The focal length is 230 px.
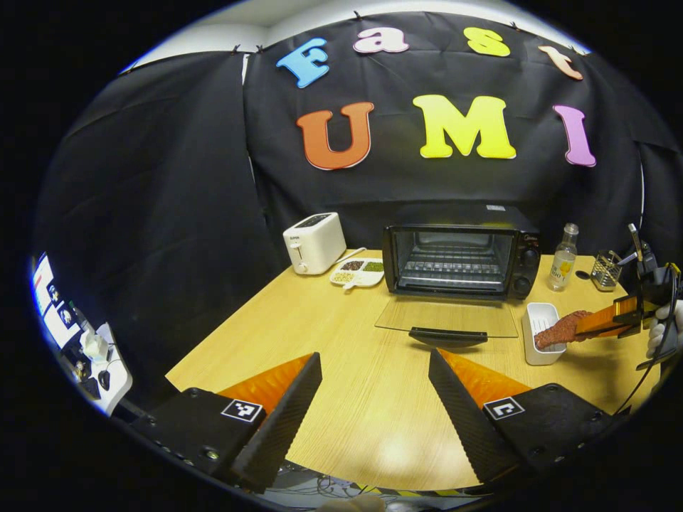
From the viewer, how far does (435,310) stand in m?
0.449

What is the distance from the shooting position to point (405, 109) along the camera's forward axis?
0.622 metres

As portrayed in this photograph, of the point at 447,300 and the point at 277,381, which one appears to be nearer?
the point at 277,381

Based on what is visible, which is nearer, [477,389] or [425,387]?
[477,389]

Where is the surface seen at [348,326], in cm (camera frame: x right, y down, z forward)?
(1.1, 16.9, 46.3)

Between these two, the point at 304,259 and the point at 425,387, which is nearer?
the point at 425,387

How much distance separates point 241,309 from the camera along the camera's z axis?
1.929 feet

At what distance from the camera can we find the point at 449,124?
59.0cm

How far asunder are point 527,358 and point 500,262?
27.4 centimetres

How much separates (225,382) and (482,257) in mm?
695

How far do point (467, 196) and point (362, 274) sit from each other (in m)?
0.477

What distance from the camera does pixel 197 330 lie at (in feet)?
2.518

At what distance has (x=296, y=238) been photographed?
2.133 feet

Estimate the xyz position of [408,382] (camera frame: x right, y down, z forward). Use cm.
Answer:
(9.7, 22.8, 29.6)

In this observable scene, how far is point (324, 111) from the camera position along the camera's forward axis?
2.330 feet

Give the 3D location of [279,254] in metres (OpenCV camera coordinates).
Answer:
(-0.285, -0.010, 1.022)

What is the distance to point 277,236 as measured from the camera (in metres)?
0.991

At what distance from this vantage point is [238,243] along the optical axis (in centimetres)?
87.2

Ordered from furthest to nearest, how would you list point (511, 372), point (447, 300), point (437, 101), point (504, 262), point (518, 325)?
point (437, 101) → point (447, 300) → point (504, 262) → point (518, 325) → point (511, 372)

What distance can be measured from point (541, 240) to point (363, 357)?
0.424 meters

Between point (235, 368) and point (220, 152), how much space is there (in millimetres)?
829

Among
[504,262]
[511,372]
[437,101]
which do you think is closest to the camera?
[511,372]

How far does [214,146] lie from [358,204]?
0.644 meters
